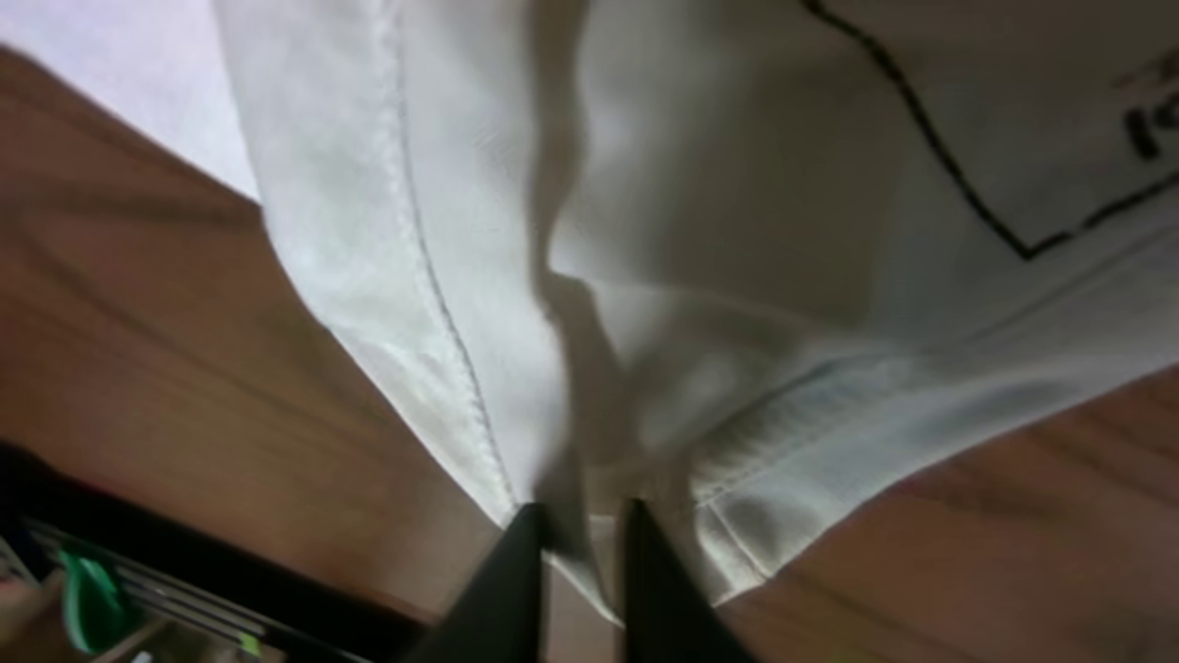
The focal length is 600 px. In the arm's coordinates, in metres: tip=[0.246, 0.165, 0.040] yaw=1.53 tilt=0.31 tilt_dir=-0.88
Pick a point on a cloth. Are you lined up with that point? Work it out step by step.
Cloth: pixel (719, 249)
Spot straight below the gripper: (639, 345)
Gap right in the image ≈ 0.015 m
Gap up in the image ≈ 0.031 m
Image right, in the arm's axes = (cos(yaw), sin(yaw)) = (cos(1.53), sin(1.53)) = (0.041, 0.999)
Image up, in the arm's axes = (-sin(yaw), cos(yaw)) = (-0.999, 0.041)
Move = gap right × image right + gap up × image up = 0.015 × (0.041, 0.999) + 0.031 × (-0.999, 0.041) = (-0.030, 0.016) m
Target = tip + move = (0.246, 0.165) + (-0.030, 0.016) = (0.216, 0.181) m
Length of the move = √((-0.030)² + 0.016²) = 0.034 m
Lined up (within 0.02 m)? 0.034 ≥ 0.02, so no
